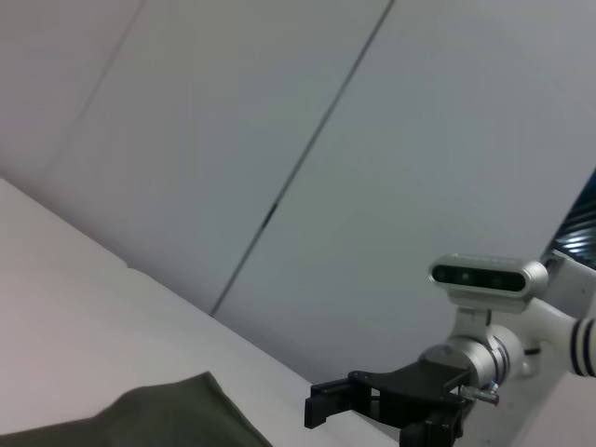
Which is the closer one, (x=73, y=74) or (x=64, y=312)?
(x=64, y=312)

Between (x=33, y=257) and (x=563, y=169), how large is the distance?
744 mm

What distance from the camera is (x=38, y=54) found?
1.03 m

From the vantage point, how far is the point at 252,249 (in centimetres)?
92.8

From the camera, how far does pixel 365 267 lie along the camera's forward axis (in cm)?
88.6

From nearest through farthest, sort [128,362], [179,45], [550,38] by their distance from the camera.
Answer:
[128,362] → [550,38] → [179,45]

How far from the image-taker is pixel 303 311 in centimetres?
90.4

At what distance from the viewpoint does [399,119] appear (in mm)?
883

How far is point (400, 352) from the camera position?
2.843ft

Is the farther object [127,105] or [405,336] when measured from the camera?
[127,105]

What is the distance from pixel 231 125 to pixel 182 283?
0.28 meters

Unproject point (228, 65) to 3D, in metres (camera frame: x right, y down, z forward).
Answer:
(-0.106, -0.270, 0.950)

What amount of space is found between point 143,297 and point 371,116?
17.34 inches

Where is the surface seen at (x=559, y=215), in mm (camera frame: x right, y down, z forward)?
(389, -17, 834)

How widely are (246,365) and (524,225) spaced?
454mm

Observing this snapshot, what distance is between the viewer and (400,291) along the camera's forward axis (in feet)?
2.86

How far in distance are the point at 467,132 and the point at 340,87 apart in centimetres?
20.9

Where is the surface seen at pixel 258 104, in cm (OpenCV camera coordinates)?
(-5.5, -20.2, 93.5)

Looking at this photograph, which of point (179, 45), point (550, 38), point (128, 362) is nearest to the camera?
point (128, 362)

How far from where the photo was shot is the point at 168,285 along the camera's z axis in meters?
0.96

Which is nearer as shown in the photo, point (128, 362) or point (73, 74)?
point (128, 362)

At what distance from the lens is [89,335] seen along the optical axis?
1.955 ft

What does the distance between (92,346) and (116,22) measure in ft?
2.14
